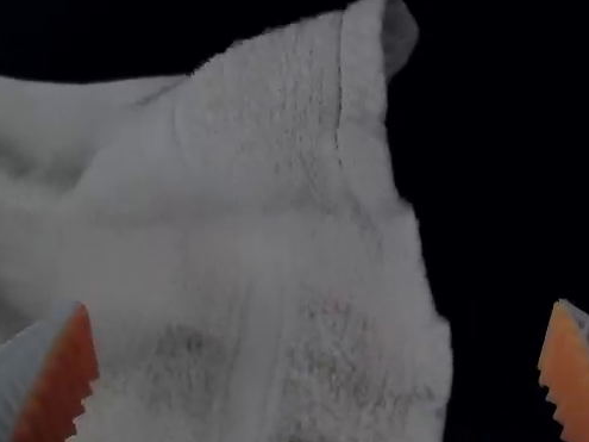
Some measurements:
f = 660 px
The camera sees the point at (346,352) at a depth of 206 millimeters.
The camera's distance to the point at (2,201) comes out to 312 millimeters.
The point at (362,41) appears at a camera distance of 190 millimeters.
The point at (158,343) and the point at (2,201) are 133 millimeters apart.
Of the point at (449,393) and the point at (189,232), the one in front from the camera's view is the point at (449,393).
